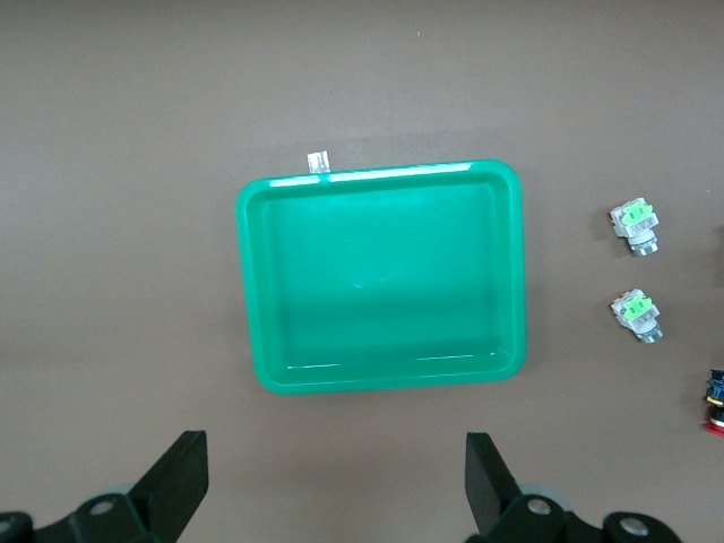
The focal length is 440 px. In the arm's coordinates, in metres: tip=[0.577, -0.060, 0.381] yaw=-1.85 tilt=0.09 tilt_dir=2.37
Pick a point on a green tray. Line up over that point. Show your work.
Green tray: pixel (379, 277)
Going straight down, the gripper lands at: (369, 275)
Gap right in the picture ≈ 0.012 m
Gap up in the picture ≈ -0.003 m
Picture right, in the arm's axes = (cos(yaw), sin(yaw)) = (cos(-1.85), sin(-1.85)) = (-0.276, -0.961)
Picture up, in the arm's axes = (-sin(yaw), cos(yaw)) = (0.961, -0.276)
Move = gap right × picture right + gap up × picture up = 0.012 × (-0.276, -0.961) + (-0.003) × (0.961, -0.276) = (-0.006, -0.011) m
Goal = tip + move = (0.577, -0.060) + (-0.006, -0.011) = (0.571, -0.071) m
Length of the move = √((-0.006)² + (-0.011)²) = 0.013 m
Lined up already (within 0.02 m)? 0.013 < 0.02, so yes
